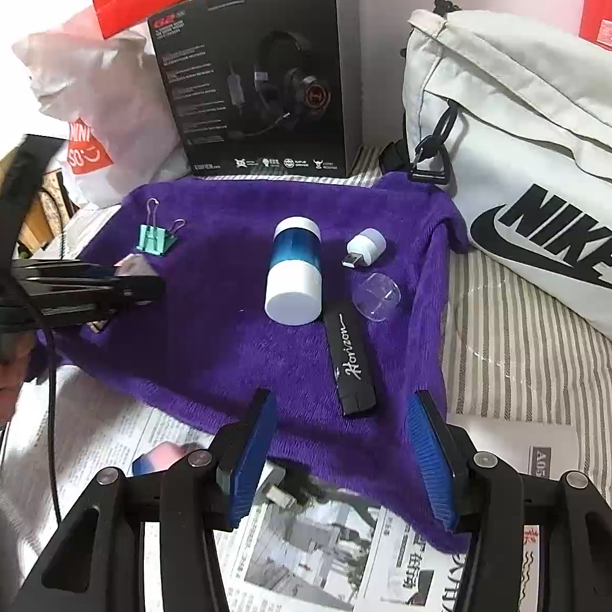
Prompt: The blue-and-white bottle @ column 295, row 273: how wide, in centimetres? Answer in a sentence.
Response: The width of the blue-and-white bottle @ column 295, row 273 is 3.4 cm.

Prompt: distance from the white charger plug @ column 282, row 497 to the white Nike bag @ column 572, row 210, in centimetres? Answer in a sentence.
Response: Measured in 3D, the distance from the white charger plug @ column 282, row 497 to the white Nike bag @ column 572, row 210 is 23.3 cm.

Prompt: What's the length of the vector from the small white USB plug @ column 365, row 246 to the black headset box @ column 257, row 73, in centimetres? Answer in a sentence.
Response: The distance from the small white USB plug @ column 365, row 246 to the black headset box @ column 257, row 73 is 21.2 cm.

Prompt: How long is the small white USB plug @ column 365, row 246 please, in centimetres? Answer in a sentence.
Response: In the real world, the longest dimension of the small white USB plug @ column 365, row 246 is about 3.5 cm.

